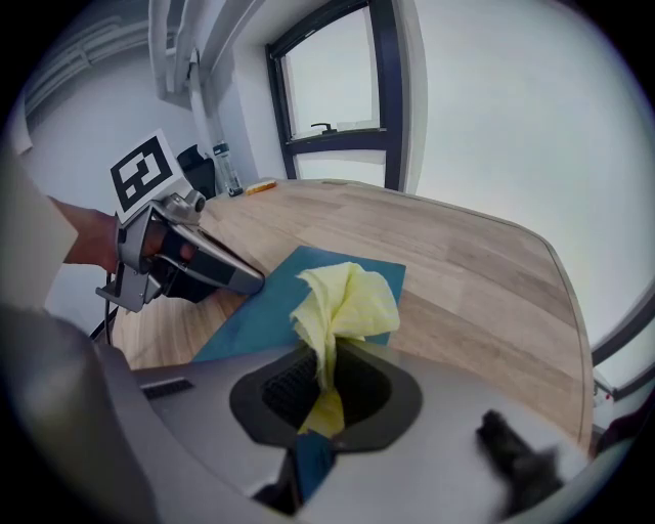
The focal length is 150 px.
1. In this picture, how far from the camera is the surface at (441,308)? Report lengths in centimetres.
13.2 centimetres, roughly.
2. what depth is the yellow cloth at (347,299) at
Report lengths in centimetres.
Close to 10.8 centimetres.
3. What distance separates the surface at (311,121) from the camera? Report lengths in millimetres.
839 millimetres.
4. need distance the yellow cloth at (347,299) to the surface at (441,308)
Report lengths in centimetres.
About 10.4 centimetres, straight-line.
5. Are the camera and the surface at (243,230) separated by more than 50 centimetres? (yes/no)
no
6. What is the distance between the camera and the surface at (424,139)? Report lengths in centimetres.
52.8 centimetres.
